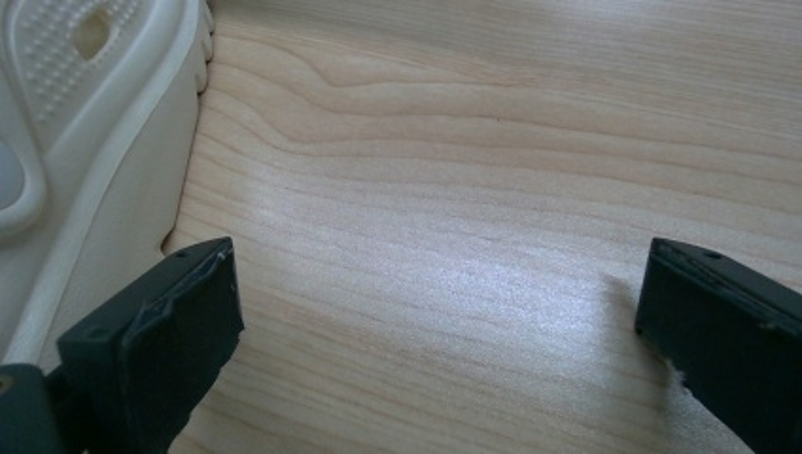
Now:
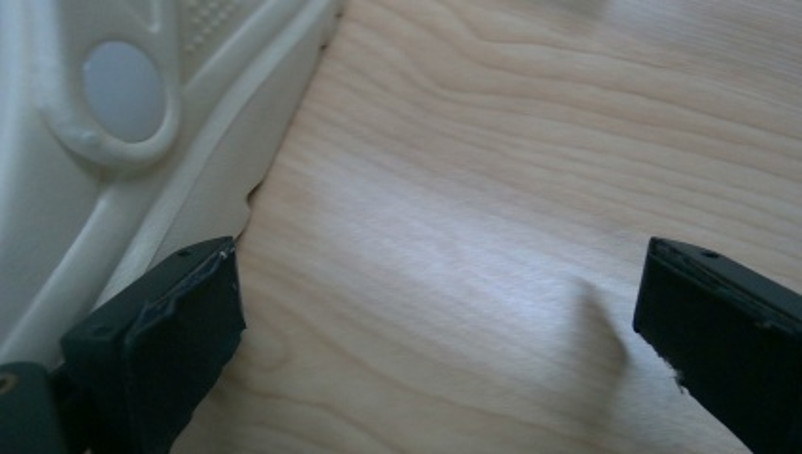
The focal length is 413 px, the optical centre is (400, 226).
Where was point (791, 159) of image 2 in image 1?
[643, 161]
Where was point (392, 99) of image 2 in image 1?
[245, 161]
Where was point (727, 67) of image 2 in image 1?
[576, 74]
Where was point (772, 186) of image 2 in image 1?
[625, 192]
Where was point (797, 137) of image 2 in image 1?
[647, 136]
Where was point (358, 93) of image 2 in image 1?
[213, 161]
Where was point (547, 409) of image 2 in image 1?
out of view
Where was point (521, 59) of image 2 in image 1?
[370, 100]
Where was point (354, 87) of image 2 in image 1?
[209, 155]
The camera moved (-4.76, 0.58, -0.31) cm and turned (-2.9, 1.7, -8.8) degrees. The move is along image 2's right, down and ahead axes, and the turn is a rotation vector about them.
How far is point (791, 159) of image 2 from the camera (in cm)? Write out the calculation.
In image 1: (643, 161)
Lens distortion: small
Without the rotation = (643, 161) rotated by (2.9, -1.7, 8.8) degrees = (637, 178)
Parallax in x = 637 - 791 = -154 px
Pixels from centre = 637 - 400 = 237 px
Depth = (focal length × move right - pixels from centre × move ahead) / parallax = (413 × (-4.76) - 237 × (-0.31)) / (-154) = (-1965.88 - (-73.47)) / (-154) = -1892.41 / (-154) = 12.3 cm
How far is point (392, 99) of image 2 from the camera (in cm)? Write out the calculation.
In image 1: (245, 161)
Lens distortion: small
Without the rotation = (245, 161) rotated by (2.9, -1.7, 8.8) degrees = (243, 114)
Parallax in x = 243 - 392 = -149 px
Pixels from centre = 243 - 400 = -157 px
Depth = (focal length × move right - pixels from centre × move ahead) / parallax = (413 × (-4.76) - (-157) × (-0.31)) / (-149) = (-1965.88 - 48.67) / (-149) = -2014.55 / (-149) = 13.5 cm
